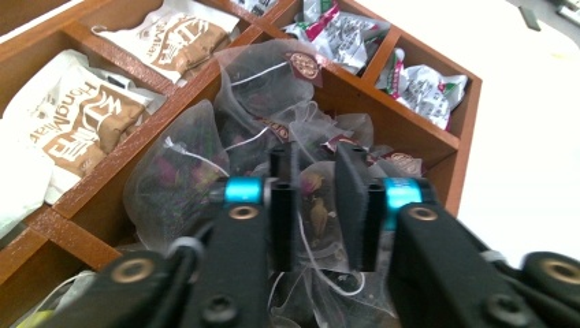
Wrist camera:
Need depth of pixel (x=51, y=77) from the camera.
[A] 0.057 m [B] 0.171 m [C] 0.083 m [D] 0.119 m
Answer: D
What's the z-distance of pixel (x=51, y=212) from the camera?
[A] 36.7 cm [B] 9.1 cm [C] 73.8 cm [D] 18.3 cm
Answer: B
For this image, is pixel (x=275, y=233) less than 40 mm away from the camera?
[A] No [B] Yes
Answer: A
